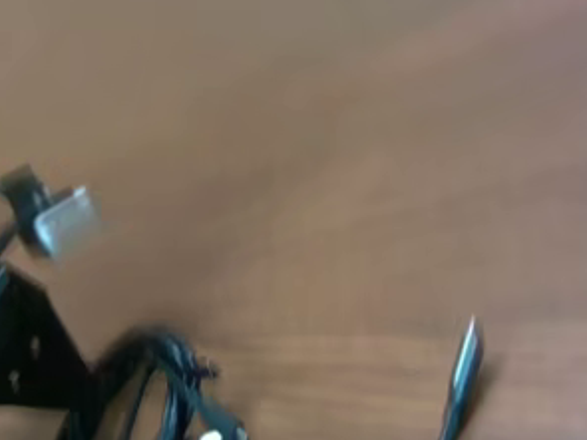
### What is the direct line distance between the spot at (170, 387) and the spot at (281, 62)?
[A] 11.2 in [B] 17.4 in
B

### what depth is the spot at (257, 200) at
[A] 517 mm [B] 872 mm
A

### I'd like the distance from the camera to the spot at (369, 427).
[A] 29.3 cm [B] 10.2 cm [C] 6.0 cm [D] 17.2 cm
A

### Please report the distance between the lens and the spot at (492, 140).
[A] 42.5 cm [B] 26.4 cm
A

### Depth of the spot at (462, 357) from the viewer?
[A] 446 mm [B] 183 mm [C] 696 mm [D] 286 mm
D

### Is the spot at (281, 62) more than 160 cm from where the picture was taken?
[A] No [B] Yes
A

